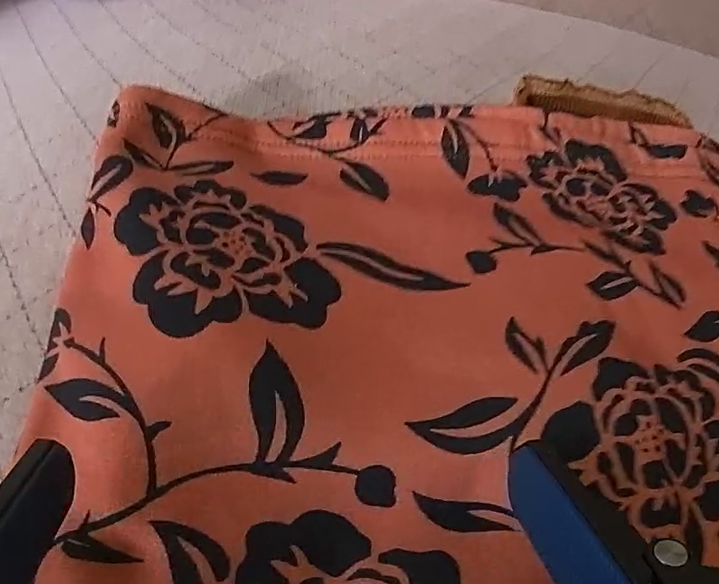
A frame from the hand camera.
Q1. How far away from the viewer does point [679, 493] sit in mm? Roughly is fine.
A1. Approximately 125 millimetres

Q2. What's the range from the camera to point [310, 168] in mm? Roughly is fine.
A2. Approximately 219 millimetres

Q3. How far back from the lens is point [264, 570] in mm? Roughly is fine.
A3. Approximately 111 millimetres

